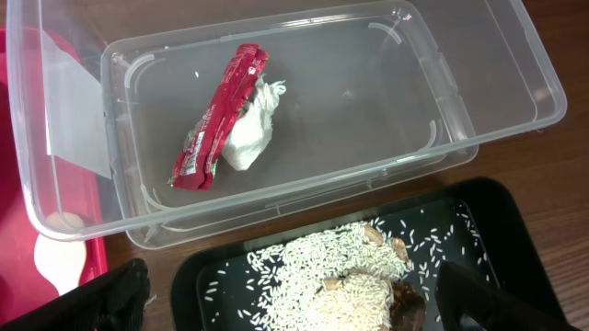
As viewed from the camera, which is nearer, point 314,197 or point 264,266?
point 264,266

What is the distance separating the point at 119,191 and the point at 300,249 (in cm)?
14.9

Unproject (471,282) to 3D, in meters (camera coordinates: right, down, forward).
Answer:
(0.047, 0.031, 0.077)

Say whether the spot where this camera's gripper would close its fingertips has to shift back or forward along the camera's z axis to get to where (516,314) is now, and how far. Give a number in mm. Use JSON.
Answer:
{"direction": "back", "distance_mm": 32}

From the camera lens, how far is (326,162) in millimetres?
268

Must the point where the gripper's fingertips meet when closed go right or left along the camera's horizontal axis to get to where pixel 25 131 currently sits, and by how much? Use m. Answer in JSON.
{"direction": "left", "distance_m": 0.130}

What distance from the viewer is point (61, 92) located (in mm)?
178

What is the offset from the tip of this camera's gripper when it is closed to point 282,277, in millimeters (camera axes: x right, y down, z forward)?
(-7, 54, 139)

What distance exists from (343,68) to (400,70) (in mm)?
61

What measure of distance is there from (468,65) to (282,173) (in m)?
0.192

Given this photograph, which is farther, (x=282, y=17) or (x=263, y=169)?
(x=282, y=17)

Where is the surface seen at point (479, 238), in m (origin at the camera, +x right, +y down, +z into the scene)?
(0.162, 0.064, 0.256)

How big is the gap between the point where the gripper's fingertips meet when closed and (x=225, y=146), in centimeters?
14.8

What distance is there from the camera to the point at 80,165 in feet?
0.586

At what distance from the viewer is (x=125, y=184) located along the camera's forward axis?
0.238 meters

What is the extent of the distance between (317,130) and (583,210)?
0.863ft

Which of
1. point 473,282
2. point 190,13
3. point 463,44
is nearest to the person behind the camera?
point 473,282

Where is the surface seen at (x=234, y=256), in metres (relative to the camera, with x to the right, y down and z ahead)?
(-0.045, 0.071, 0.232)

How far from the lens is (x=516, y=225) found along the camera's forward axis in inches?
9.10

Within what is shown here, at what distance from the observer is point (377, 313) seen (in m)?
0.227

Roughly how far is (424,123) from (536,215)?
0.426 ft

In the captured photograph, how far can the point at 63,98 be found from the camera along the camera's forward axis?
178mm

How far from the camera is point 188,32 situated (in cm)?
27.8

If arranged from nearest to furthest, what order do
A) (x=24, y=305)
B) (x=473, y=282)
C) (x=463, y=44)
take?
(x=473, y=282)
(x=24, y=305)
(x=463, y=44)

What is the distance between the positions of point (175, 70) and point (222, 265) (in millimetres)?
178

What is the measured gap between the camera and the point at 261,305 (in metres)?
0.227

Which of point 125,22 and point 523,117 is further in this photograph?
point 125,22
